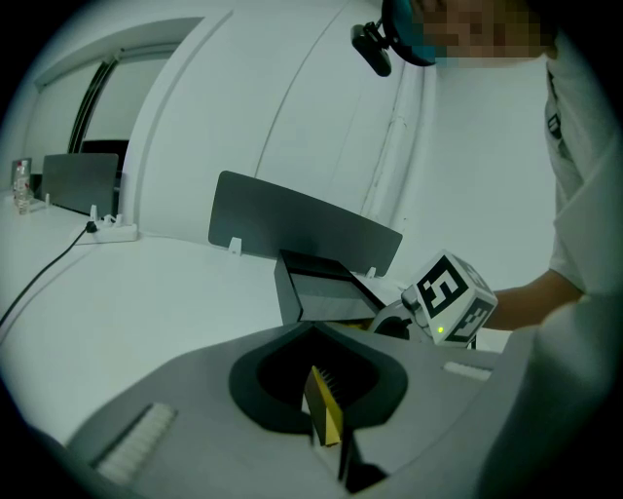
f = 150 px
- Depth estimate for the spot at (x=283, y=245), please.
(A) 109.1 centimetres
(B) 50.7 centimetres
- B
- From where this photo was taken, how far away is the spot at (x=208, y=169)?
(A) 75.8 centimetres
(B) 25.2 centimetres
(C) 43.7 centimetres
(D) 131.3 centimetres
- C
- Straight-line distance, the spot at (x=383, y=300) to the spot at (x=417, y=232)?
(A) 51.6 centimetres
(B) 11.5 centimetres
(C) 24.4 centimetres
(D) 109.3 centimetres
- A
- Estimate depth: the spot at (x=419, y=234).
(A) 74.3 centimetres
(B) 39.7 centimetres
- A
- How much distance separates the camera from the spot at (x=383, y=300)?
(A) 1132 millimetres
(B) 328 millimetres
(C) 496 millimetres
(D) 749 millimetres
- C
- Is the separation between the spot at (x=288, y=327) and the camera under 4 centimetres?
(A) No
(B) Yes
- A
